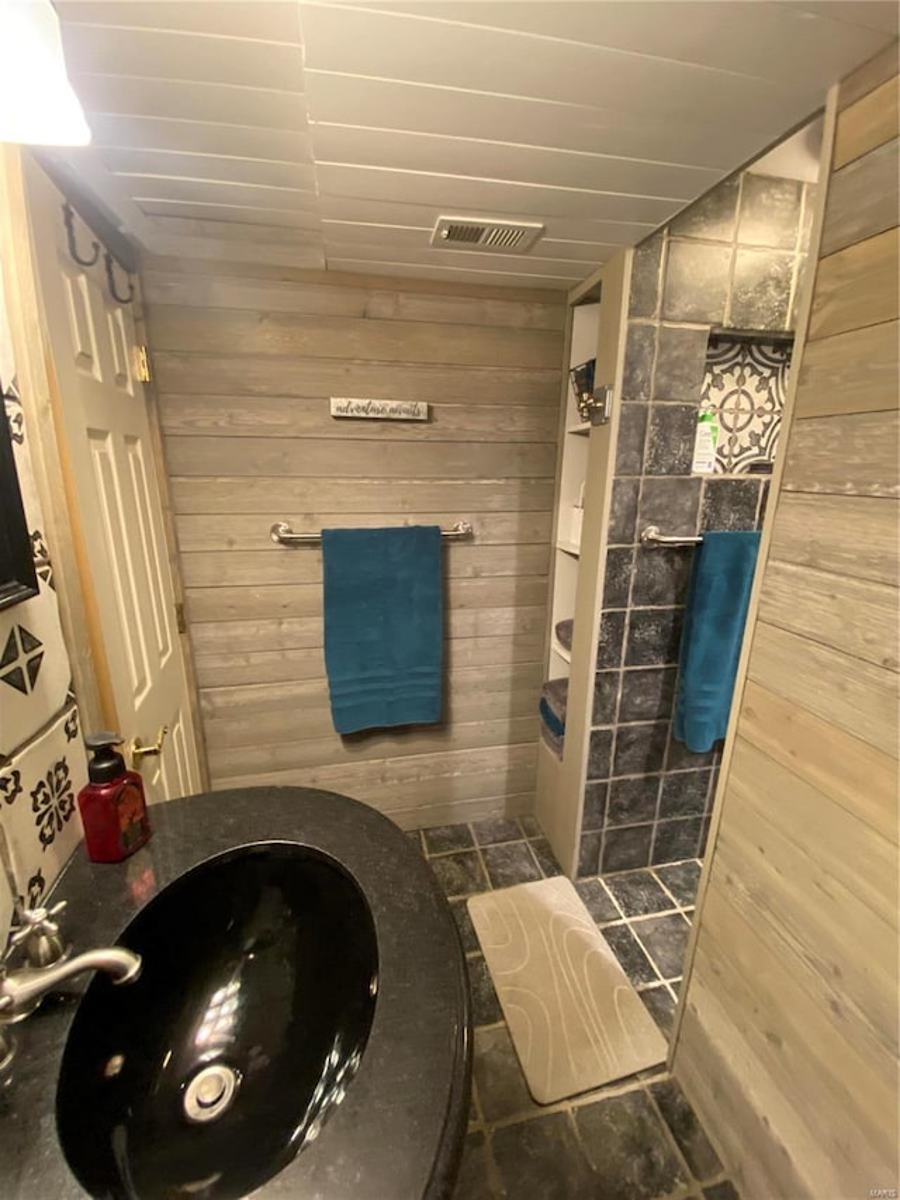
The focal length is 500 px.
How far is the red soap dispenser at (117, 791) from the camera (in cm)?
80.1
